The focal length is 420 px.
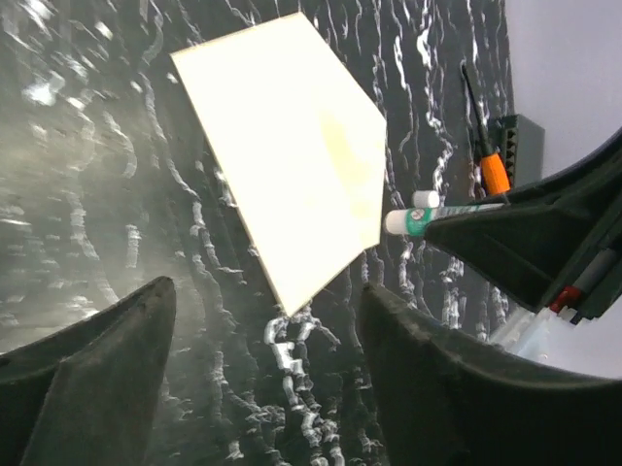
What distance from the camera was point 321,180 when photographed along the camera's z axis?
37.7cm

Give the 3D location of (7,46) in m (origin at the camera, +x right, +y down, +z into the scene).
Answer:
(-0.160, -0.099, 0.206)

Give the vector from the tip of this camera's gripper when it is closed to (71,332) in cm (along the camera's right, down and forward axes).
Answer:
(-3.8, 0.3, -5.8)

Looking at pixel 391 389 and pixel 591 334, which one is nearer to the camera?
pixel 391 389

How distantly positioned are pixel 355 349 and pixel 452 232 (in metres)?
0.20

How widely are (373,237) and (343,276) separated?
57mm

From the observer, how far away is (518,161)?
0.63m

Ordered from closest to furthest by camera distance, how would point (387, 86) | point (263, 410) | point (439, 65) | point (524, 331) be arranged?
point (263, 410) < point (387, 86) < point (439, 65) < point (524, 331)

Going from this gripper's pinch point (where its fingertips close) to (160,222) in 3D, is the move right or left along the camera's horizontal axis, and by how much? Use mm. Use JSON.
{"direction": "left", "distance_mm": 83}

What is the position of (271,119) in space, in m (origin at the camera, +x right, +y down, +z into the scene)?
(-0.032, -0.090, 0.334)

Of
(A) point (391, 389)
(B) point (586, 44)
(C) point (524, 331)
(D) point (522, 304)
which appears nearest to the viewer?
(A) point (391, 389)

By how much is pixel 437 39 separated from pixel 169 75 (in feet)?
1.19

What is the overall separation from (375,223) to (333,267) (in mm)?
74

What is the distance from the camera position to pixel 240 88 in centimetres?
31.2

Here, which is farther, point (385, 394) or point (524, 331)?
point (524, 331)

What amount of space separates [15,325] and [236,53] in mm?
232

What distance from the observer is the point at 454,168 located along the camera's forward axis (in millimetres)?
548

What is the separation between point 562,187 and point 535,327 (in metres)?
0.61

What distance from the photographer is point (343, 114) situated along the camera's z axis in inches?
15.54

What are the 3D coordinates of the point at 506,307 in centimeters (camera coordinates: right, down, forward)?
(30.6, 11.7, 68.6)

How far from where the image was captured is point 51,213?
224 mm

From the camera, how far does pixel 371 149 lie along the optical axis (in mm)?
424

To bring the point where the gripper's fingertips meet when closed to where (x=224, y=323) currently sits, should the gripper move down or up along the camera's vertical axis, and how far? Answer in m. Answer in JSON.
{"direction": "down", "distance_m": 0.049}

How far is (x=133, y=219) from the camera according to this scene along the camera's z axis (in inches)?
10.15

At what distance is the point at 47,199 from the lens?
222 mm

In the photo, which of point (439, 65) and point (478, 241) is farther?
point (439, 65)

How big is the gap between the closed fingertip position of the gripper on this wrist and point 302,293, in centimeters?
22.1
